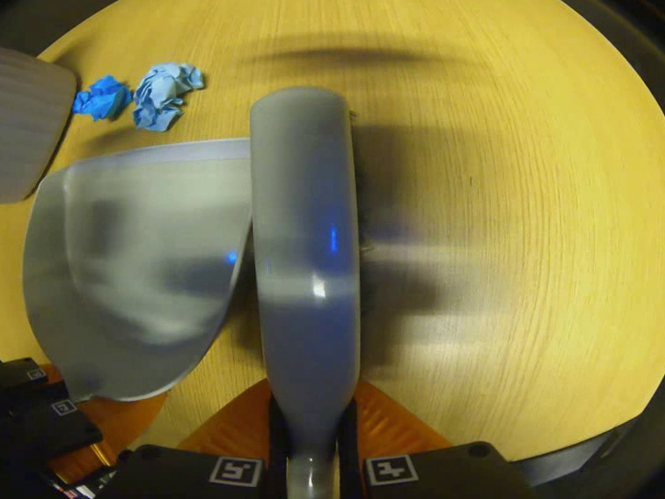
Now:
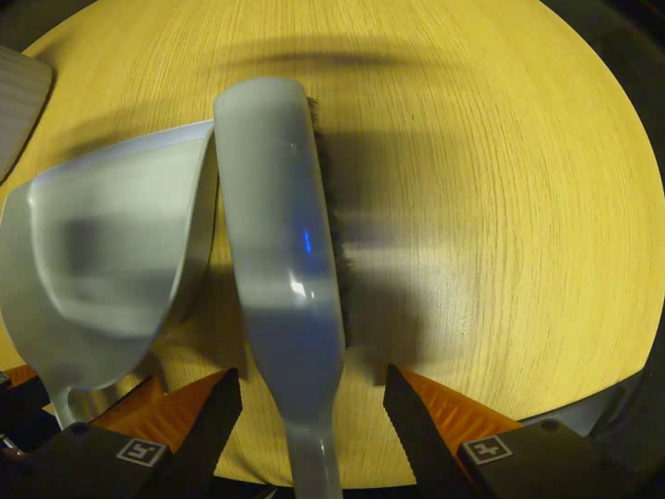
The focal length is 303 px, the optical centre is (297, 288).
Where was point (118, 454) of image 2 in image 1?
on the gripper
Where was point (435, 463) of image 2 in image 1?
on the gripper
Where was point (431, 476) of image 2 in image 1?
on the gripper
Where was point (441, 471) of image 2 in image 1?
on the gripper
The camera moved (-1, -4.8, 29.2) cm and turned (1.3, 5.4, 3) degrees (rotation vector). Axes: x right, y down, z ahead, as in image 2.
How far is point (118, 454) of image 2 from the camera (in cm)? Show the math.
Same point in image 1: it moves with the camera, so can't triangulate
Depth ≈ 6.0 cm
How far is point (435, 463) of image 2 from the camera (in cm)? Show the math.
Same point in image 1: it moves with the camera, so can't triangulate
Depth ≈ 7.3 cm
